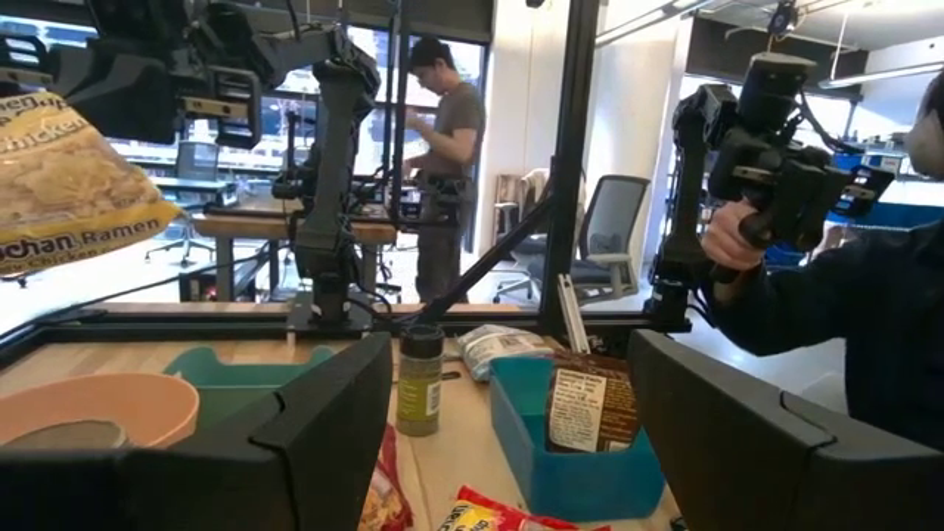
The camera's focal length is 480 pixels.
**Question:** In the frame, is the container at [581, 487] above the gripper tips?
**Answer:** Nope.

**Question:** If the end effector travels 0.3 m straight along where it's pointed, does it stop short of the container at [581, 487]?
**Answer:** Nope.

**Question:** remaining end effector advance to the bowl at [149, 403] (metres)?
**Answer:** 0.240 m.

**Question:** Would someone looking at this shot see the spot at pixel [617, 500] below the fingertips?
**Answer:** Yep.

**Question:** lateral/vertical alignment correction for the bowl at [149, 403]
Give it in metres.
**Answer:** 0.286 m left, 0.186 m down.

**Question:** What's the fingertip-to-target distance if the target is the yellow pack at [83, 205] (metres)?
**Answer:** 0.262 m.

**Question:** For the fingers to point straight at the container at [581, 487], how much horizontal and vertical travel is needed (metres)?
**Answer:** 0.072 m right, 0.229 m down.

